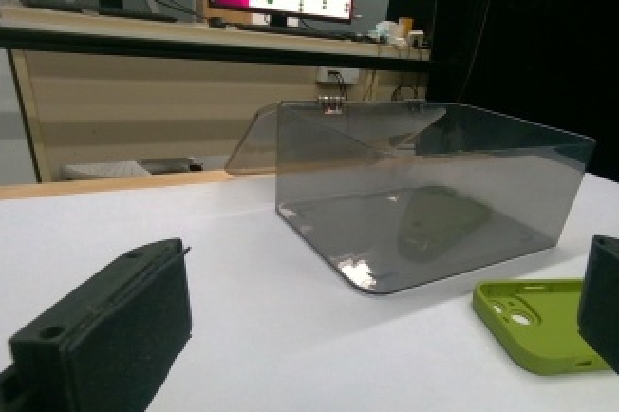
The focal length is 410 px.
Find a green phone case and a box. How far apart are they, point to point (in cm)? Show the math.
Green phone case: at (525, 308), depth ≈ 27.7 cm
Box: at (428, 187), depth ≈ 25.4 cm
Gap in the image plane ≈ 10.6 cm
Depth gap = 27.7 - 25.4 = 2.3 cm
Distance = √(gap in the image plane² + depth gap²) = √(10.6² + 2.3²) = 10.8 cm
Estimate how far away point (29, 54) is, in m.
1.109
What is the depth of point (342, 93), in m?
1.639
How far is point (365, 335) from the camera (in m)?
0.241
